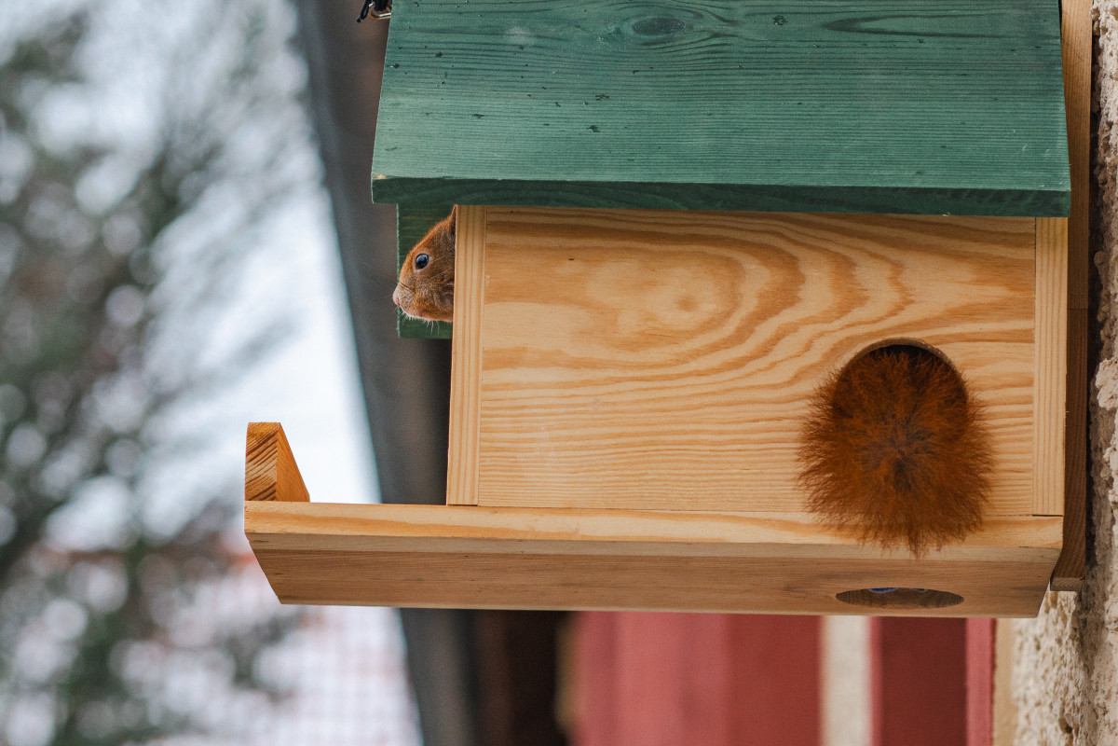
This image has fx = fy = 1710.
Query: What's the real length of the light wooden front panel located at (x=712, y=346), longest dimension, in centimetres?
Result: 28.5 cm.
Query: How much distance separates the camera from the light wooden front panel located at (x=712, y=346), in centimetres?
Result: 84.6 cm.
